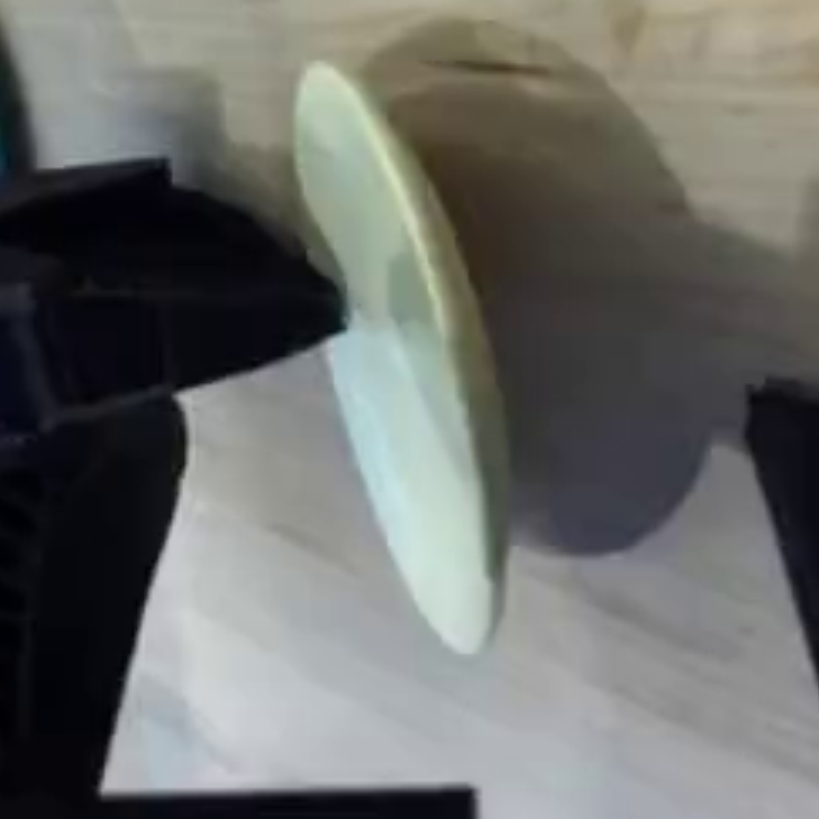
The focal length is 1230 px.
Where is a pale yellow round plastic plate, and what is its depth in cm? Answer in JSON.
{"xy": [409, 355], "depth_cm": 23.2}
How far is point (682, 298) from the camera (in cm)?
22.0
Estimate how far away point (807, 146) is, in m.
0.19
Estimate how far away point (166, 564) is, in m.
0.40
